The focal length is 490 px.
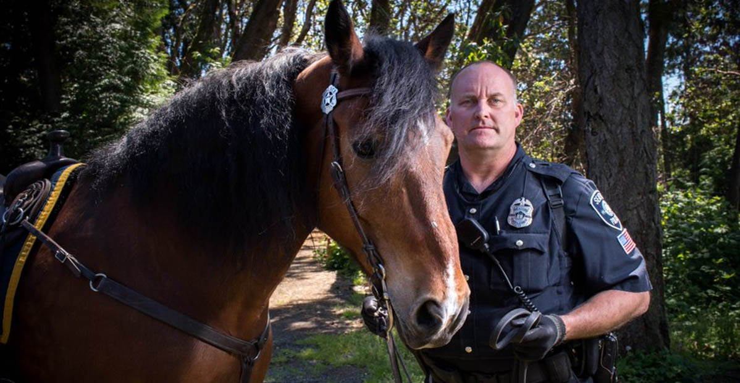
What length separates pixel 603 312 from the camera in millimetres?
1900

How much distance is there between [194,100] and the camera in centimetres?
185

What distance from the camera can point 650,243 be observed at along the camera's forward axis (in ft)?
14.8

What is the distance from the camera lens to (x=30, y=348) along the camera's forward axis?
5.60 ft

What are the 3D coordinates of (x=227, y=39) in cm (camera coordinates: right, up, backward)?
(-454, 485, -1541)

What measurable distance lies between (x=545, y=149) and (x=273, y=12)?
17.5 ft

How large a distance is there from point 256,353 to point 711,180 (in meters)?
10.4

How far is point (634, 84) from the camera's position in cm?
452

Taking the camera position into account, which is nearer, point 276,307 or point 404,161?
point 404,161

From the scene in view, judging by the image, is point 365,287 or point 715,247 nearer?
point 715,247

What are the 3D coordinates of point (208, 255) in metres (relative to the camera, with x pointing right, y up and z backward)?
(-0.59, -0.23, -1.77)

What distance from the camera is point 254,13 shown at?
28.2 feet

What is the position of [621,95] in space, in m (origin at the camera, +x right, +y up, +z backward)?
(2.33, 0.89, -4.49)

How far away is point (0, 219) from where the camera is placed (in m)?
1.92

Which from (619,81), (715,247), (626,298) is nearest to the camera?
(626,298)

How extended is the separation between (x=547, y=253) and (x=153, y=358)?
1.57 m

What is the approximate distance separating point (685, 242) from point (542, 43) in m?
5.74

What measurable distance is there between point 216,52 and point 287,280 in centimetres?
493

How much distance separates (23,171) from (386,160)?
1585 mm

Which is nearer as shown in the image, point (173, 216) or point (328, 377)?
point (173, 216)

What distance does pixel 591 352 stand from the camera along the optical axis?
2.04 metres

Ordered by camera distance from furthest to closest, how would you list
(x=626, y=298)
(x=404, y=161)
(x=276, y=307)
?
1. (x=276, y=307)
2. (x=626, y=298)
3. (x=404, y=161)

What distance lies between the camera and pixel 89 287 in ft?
5.57
